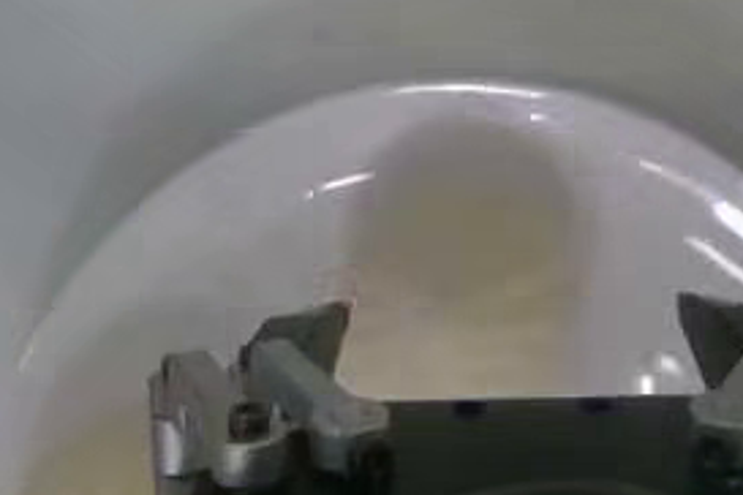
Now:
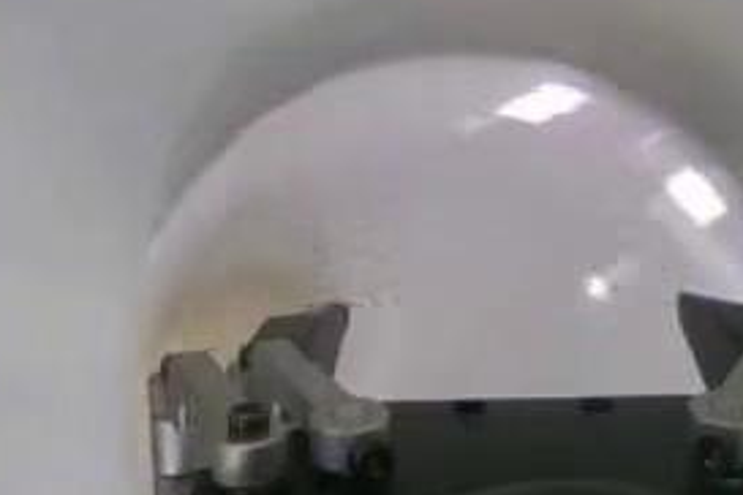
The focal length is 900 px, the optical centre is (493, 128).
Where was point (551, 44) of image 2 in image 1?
[533, 59]
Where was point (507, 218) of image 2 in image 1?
[498, 290]
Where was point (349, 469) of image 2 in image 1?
on the gripper
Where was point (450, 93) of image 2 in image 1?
[404, 130]
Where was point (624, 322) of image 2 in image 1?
hidden
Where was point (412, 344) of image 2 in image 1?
hidden
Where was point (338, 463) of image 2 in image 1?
on the gripper
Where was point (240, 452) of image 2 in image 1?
on the gripper
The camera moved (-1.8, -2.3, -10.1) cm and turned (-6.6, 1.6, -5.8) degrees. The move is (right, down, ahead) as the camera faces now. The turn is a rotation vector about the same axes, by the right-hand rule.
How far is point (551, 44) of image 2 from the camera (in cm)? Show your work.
Match in image 1: (533, 59)
Lens distortion: small
With the camera's turn undone = (533, 59) rotated by (6.6, -1.6, 5.8) degrees = (520, -43)
Parallax in y = -43 - 44 = -87 px
Pixels from centre = -43 - 128 = -171 px
Depth = (focal length * move down - pixels from centre * move ahead) / parallax = (900 * (-2.3) - (-171) * (-10.1)) / (-87) = (-2070 - 1727.1) / (-87) = -3797.1 / (-87) = 43.6 cm
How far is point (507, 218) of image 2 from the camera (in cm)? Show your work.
Match in image 1: (498, 290)
Lens distortion: small
With the camera's turn undone = (498, 290) rotated by (6.6, -1.6, 5.8) degrees = (462, 183)
Parallax in x = 462 - 507 = -45 px
Pixels from centre = 462 - 493 = -31 px
Depth = (focal length * move right - pixels from centre * move ahead) / parallax = (900 * (-1.8) - (-31) * (-10.1)) / (-45) = (-1620 - 313.1) / (-45) = -1933.1 / (-45) = 43.0 cm
